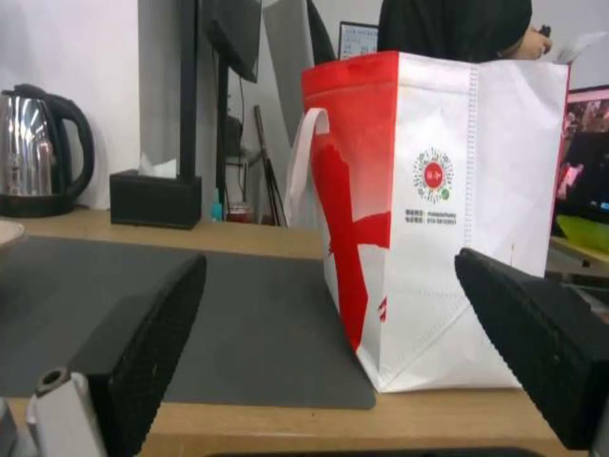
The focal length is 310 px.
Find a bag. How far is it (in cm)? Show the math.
Position in the image: (432, 157)
Opposite edges: (286, 206), (549, 237)
Size in pixels = sqrt((549 - 286)**2 + (237 - 206)**2) = 265 px
Actual size ~ 30.2 cm
Depth = focal length * actual size / size in pixels = 310 * 30.2 / 265 = 35.3 cm
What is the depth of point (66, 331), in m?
0.39
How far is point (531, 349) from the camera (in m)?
0.09
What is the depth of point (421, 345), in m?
0.35
